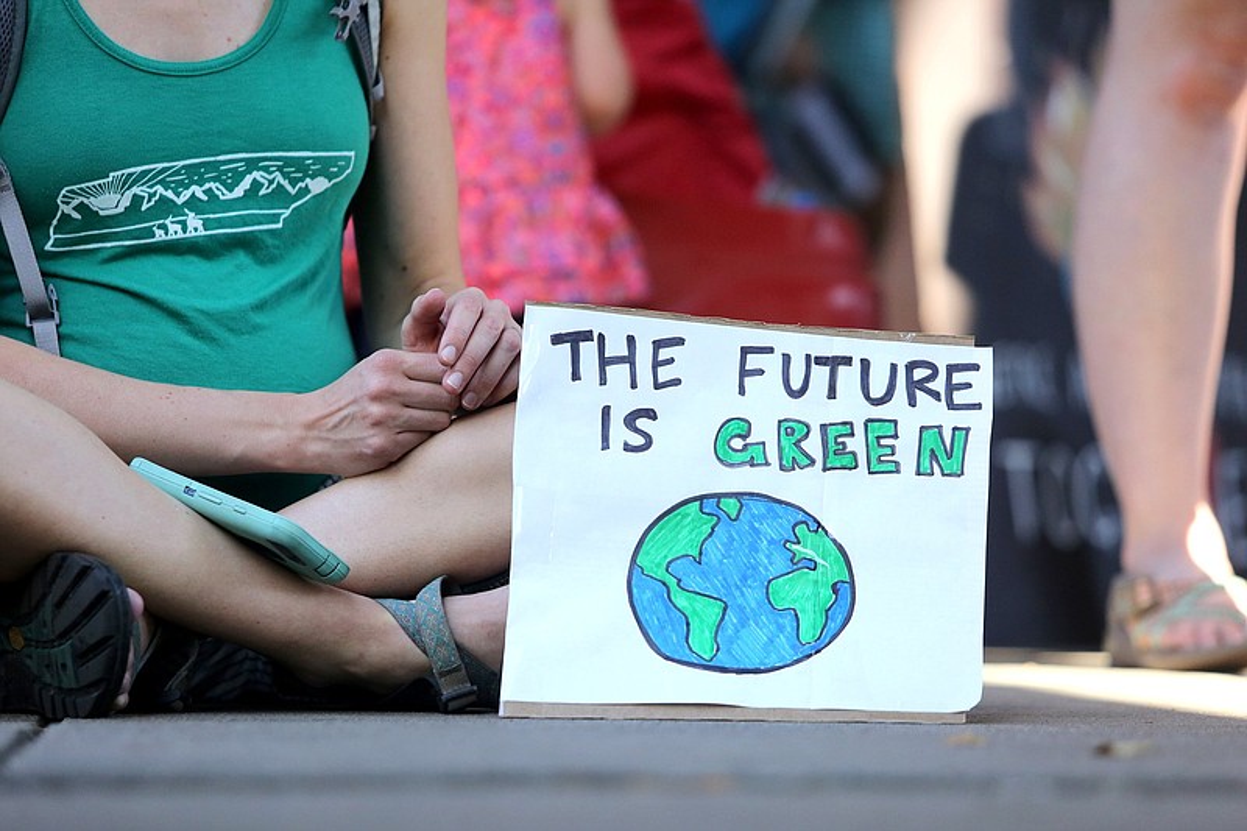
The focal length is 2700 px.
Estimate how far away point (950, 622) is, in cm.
186.9
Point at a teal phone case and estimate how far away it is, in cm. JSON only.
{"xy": [250, 524], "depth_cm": 179.8}
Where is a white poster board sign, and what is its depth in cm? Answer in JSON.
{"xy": [745, 519], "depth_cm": 186.2}
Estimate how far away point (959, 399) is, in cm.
191.4
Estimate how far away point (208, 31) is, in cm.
204.9
